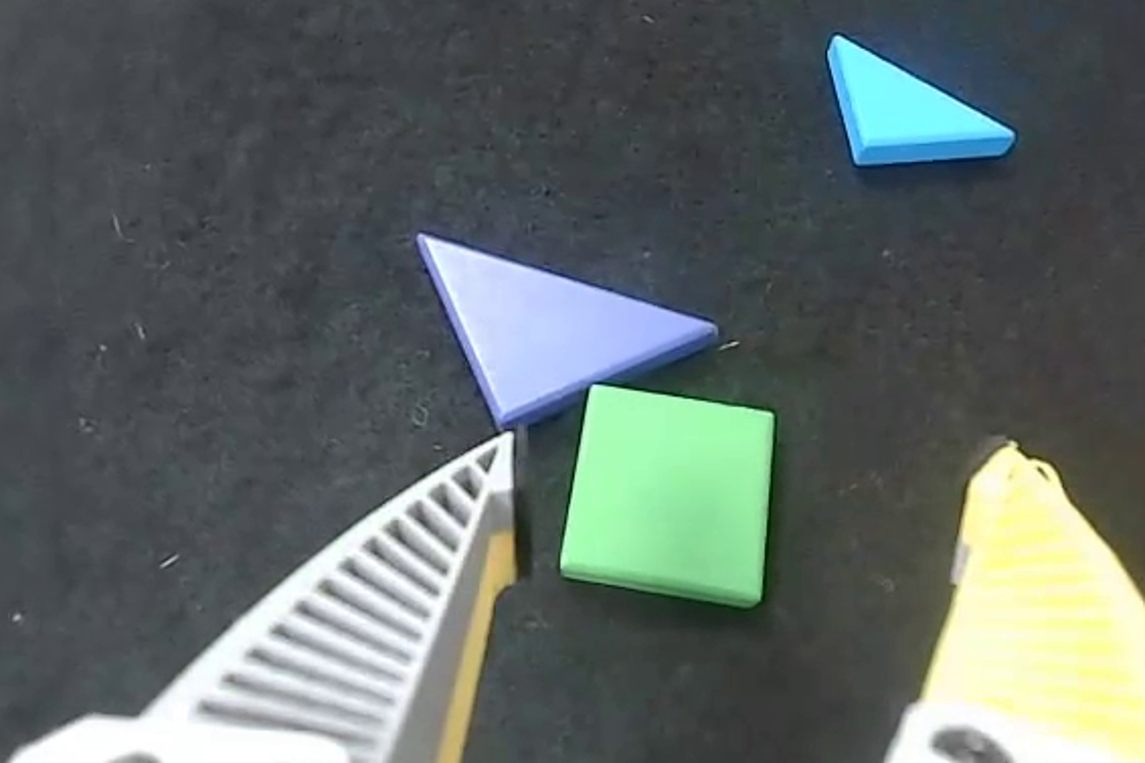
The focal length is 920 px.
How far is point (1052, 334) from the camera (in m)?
0.19
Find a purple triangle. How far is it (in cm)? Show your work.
Position in the image: (553, 332)
Edge pixels: (525, 423), (570, 278)
Span in pixels = √((570 - 525)² + (423 - 278)²) = 152 px
Physical span ≈ 3.1 cm
Depth = focal length × physical span / span in pixels = 920 × 3.1 / 152 = 18.8 cm
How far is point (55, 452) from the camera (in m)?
0.18
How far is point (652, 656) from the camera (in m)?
0.16
